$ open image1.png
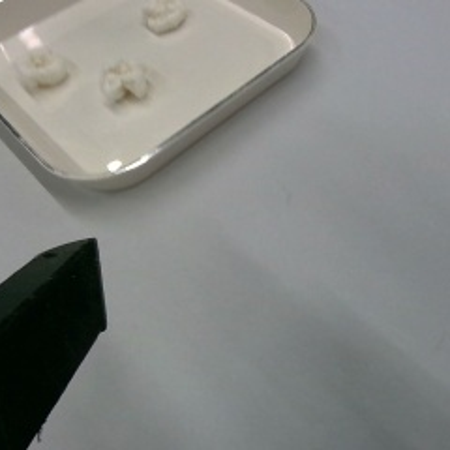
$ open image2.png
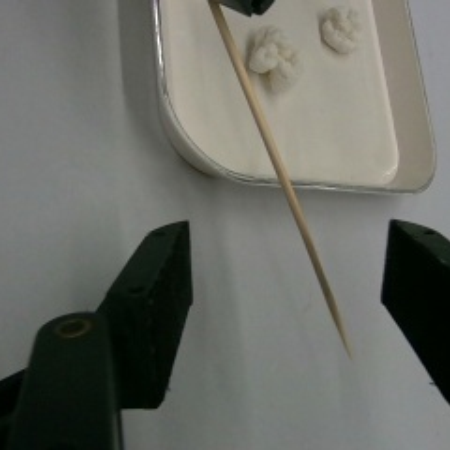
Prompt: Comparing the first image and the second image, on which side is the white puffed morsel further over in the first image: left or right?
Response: Left.

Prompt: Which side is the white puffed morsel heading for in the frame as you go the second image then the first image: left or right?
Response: Left.

